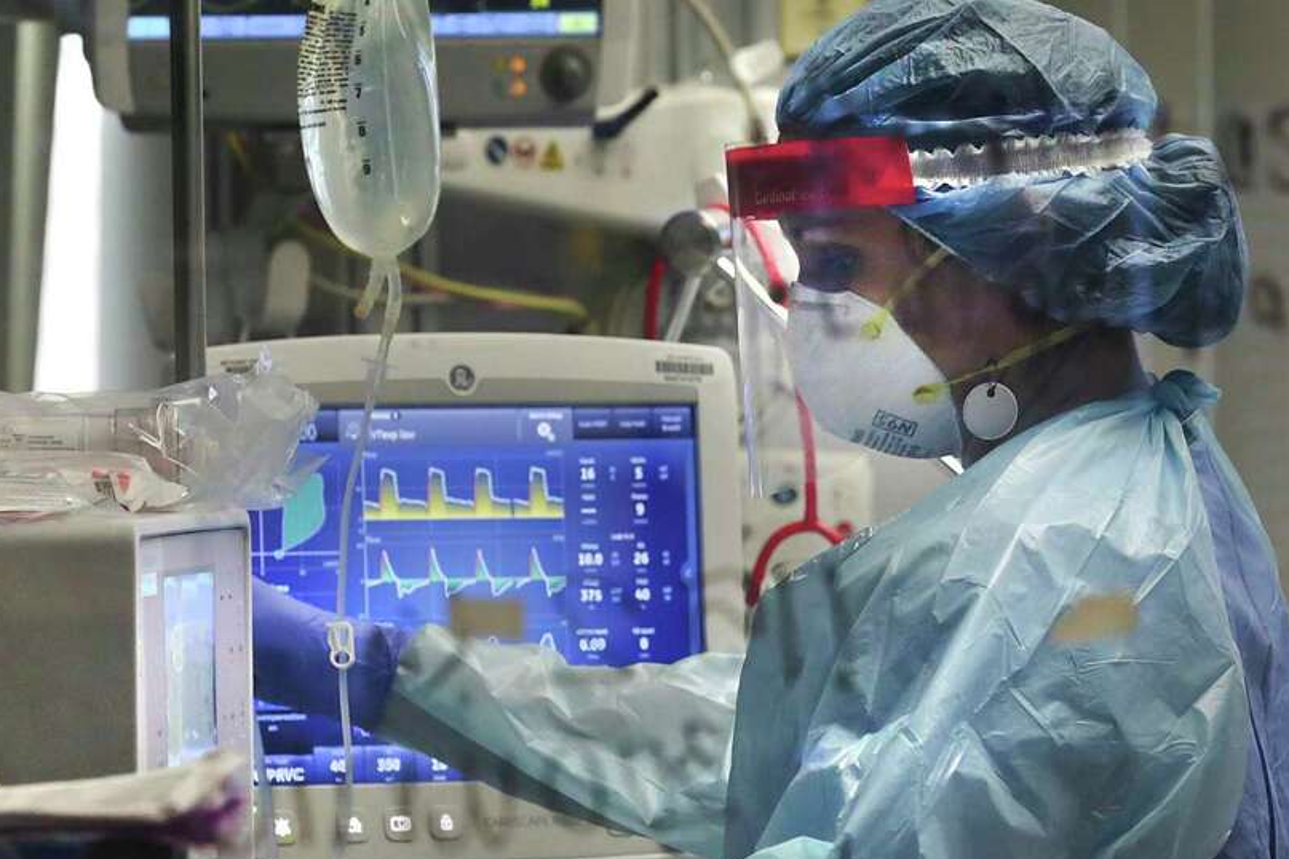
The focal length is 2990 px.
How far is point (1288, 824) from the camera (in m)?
1.528
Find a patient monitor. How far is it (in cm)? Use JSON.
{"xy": [499, 556], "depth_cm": 190.7}
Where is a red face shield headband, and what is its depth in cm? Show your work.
Location: (818, 176)
Opposite edges: (727, 182), (911, 170)
Size in the image = sqrt((911 - 727)^2 + (182 - 170)^2) = 184 px
Real size: about 9.8 cm
Depth = focal length * real size / size in the image = 2990 * 9.8 / 184 = 159.3 cm
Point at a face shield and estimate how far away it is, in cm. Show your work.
Location: (869, 283)
Opposite edges: (746, 398), (1133, 130)
Size in the image = sqrt((1133 - 746)^2 + (398 - 130)^2) = 471 px
Real size: about 25.4 cm
Depth = focal length * real size / size in the image = 2990 * 25.4 / 471 = 161.2 cm
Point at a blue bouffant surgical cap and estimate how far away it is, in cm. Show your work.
Location: (1035, 131)
Opposite edges: (840, 24), (1243, 300)
Size in the image = sqrt((1243 - 840)^2 + (300 - 24)^2) = 488 px
Real size: about 25.6 cm
Depth = focal length * real size / size in the image = 2990 * 25.6 / 488 = 156.9 cm
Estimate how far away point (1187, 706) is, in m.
1.441
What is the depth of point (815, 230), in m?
1.601
